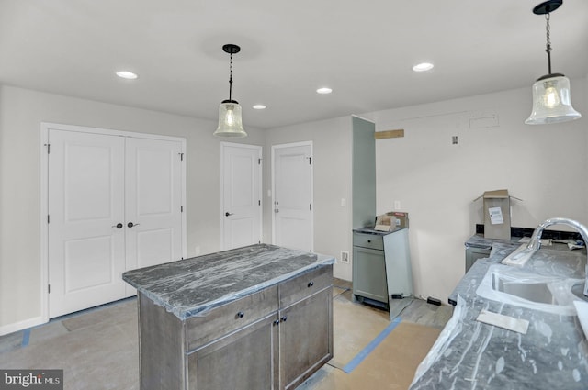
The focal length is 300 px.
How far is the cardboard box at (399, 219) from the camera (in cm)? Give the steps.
Edges: (385, 213), (408, 213)
Physical span ≈ 28.2 cm
Apparent span = 408 − 385 = 23 px
Distance from the camera = focal length × physical span / apparent span = 300 × 28.2 / 23 = 367.8 cm
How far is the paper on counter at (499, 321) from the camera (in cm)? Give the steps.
Edges: (478, 315), (528, 327)
Physical span ≈ 19.5 cm
Apparent span = √((528 − 478)² + (327 − 315)²) = 51 px
Distance from the camera = focal length × physical span / apparent span = 300 × 19.5 / 51 = 114.7 cm
